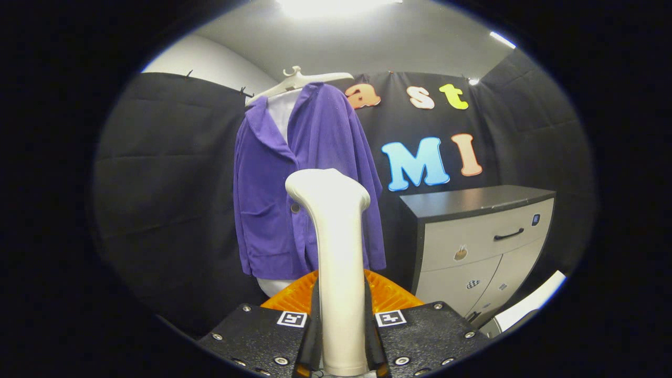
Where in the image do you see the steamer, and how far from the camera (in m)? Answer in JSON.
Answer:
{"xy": [336, 252], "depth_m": 0.113}

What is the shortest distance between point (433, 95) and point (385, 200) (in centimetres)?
88.1

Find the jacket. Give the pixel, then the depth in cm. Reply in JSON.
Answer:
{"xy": [272, 210], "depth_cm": 39.7}

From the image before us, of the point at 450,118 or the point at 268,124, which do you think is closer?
the point at 268,124

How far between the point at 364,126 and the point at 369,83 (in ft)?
1.40

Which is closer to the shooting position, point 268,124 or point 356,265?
point 356,265

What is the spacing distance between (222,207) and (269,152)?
2.241 ft

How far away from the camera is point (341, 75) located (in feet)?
1.33

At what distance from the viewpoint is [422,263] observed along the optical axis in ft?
1.09

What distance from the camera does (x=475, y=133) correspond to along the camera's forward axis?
772mm

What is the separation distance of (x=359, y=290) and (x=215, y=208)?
0.98 meters

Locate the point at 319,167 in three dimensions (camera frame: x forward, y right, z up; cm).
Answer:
(37.9, -5.1, 7.2)

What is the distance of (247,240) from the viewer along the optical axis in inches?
15.99

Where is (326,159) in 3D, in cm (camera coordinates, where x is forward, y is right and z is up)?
(38.4, -3.6, 9.4)

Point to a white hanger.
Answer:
(296, 81)

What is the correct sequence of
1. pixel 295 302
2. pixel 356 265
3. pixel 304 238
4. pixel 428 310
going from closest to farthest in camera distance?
pixel 428 310
pixel 295 302
pixel 356 265
pixel 304 238

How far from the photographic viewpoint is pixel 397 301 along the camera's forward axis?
0.08 m

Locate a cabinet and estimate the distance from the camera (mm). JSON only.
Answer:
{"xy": [473, 237], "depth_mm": 300}

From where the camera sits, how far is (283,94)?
1.367 feet

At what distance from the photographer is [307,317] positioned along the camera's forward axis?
0.06 m

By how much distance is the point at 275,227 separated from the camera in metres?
0.39
